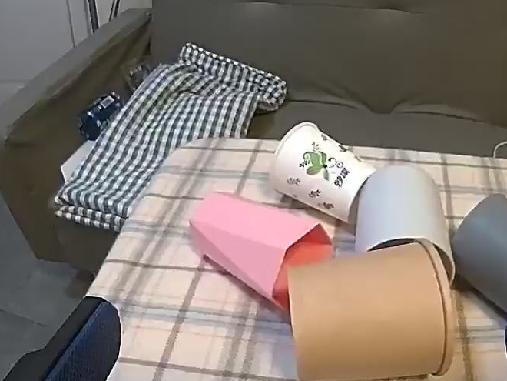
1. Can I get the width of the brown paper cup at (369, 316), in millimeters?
88
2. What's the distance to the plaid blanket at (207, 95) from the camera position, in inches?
37.8
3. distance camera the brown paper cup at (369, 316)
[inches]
9.6
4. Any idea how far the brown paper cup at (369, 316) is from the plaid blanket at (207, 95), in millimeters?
793
